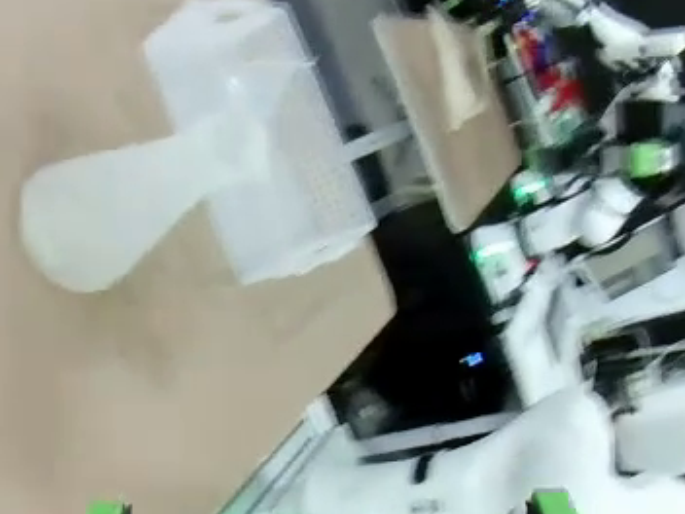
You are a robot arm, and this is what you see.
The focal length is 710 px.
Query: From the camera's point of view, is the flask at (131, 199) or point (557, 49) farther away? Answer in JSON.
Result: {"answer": "point (557, 49)"}
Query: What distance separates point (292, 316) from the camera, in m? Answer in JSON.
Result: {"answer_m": 0.765}
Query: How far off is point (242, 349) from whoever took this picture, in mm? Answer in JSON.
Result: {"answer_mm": 669}
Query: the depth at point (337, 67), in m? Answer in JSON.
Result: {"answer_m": 3.614}
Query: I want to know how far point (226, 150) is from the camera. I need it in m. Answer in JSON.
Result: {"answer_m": 0.451}
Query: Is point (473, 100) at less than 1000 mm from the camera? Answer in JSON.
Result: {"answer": false}
